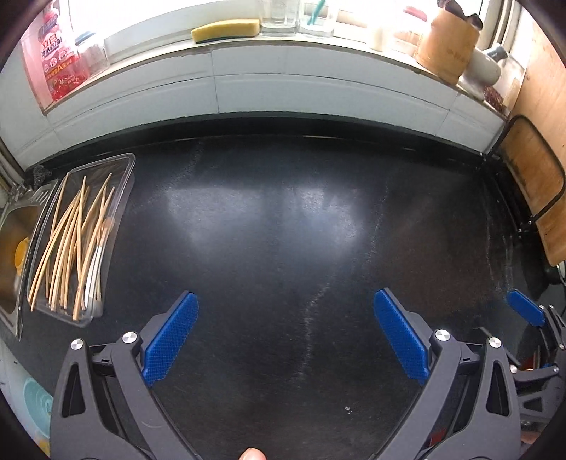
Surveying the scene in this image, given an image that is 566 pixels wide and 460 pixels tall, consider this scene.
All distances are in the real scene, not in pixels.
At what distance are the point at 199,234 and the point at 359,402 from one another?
0.28m

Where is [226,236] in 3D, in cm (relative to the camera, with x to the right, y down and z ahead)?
(-6.9, 0.8, 26.6)

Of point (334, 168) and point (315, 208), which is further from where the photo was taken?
point (334, 168)

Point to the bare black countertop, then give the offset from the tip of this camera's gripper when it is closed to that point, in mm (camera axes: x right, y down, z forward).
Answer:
(301, 219), offset (24, -49, 153)

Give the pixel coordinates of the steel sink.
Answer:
(13, 226)

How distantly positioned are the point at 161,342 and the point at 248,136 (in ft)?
1.19

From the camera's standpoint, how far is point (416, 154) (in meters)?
0.38

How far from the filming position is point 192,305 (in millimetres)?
111

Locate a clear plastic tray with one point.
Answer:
[122, 166]

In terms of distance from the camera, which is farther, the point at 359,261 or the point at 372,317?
the point at 359,261

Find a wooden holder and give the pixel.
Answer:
[447, 48]

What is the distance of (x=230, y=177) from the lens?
0.31 m

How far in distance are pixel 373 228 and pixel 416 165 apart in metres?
0.21

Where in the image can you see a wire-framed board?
(533,180)

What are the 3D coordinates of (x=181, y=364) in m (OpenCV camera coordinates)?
(-0.111, 0.147, 0.187)

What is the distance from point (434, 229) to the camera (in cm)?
29.2

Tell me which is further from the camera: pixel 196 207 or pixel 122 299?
pixel 196 207

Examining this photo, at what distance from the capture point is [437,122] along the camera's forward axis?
0.33 m

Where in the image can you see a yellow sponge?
(224, 30)

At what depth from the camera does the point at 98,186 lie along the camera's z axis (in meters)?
0.29

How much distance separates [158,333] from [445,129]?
1.844 feet

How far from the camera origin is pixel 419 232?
0.940 feet

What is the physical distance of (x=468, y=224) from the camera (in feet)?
0.99
